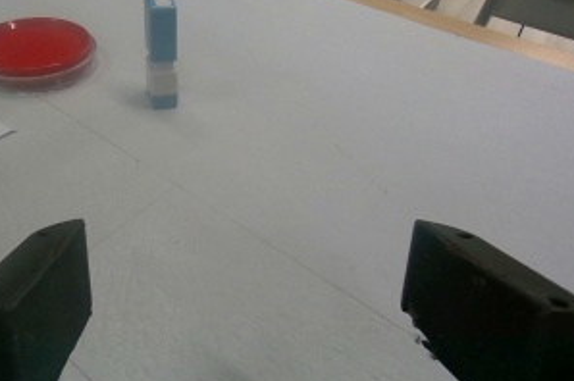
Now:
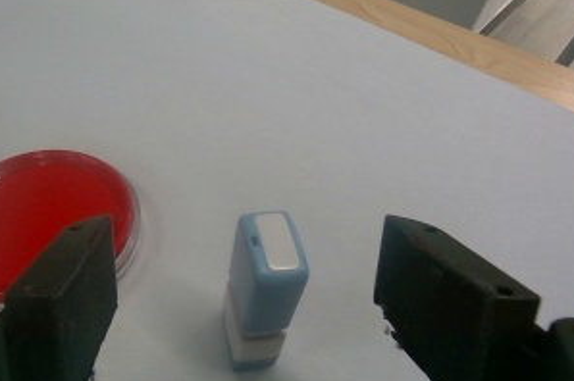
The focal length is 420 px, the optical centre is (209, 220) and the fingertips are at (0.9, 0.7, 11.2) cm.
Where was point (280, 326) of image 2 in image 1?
[170, 55]
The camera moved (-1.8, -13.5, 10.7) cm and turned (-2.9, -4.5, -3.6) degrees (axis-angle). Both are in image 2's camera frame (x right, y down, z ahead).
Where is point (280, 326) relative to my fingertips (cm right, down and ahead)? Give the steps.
Match in image 1: (170, 55)
Lens distortion: small
Corrected for the turn = (170, 55) rotated by (2.9, 4.5, 3.6) degrees = (214, 29)
Parallax in y = 29 - 326 = -297 px
Pixels from centre = 29 - 220 = -191 px
Depth = (focal length · move down - pixels from centre · move ahead) / parallax = (420 · (-13.5) - (-191) · 10.7) / (-297) = (-5670 - (-2043.7)) / (-297) = -3626.3 / (-297) = 12.2 cm
Right of the camera = (x - centre x) · depth / focal length = (280 - 209) · 12.2 / 420 = 2.1 cm
Down from the camera = (y - centre y) · depth / focal length = (326 - 220) · 12.2 / 420 = 3.1 cm
From the fingertips = (right, down, depth) - fingertips = (2.1, 3.1, 12.2) - (0.9, 0.7, 11.2) = (1.2, 2.4, 1.0) cm
Between the fingers? no
